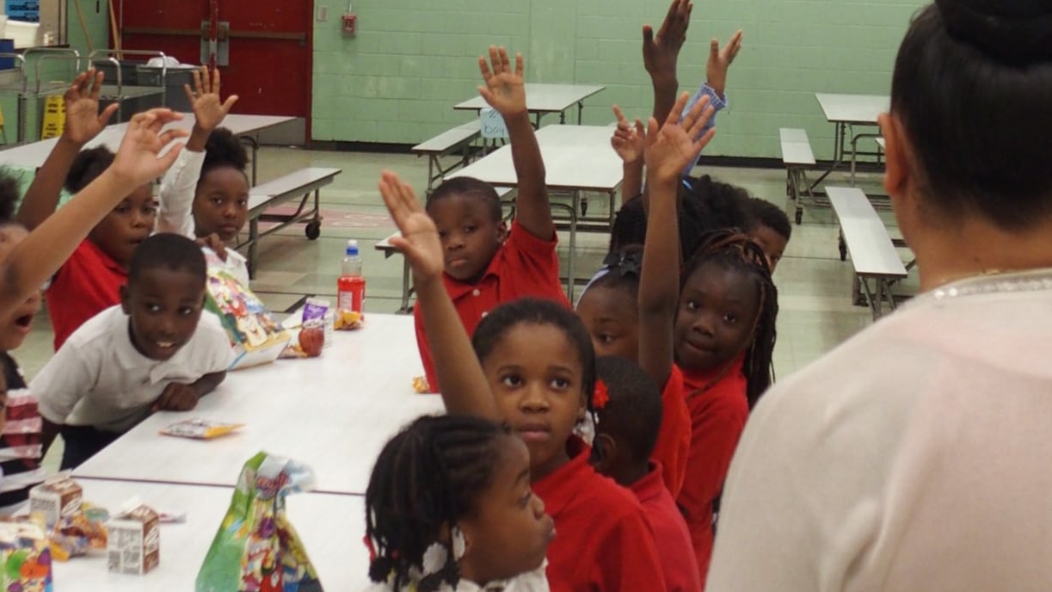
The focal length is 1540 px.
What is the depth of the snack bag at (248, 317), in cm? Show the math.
Edge pixels: (211, 264), (252, 367)
Real size: about 24.6 cm
Size in the image = sqrt((252 - 211)^2 + (367 - 264)^2) = 111 px
Distance = focal length * real size / size in the image = 1540 * 24.6 / 111 = 341.3 cm
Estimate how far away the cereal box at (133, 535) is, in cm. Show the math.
Edge pixels: (137, 505), (136, 574)
Real size: about 9.9 cm
Size in the image = sqrt((137 - 136)^2 + (574 - 505)^2) = 69 px
Distance = focal length * real size / size in the image = 1540 * 9.9 / 69 = 221.0 cm
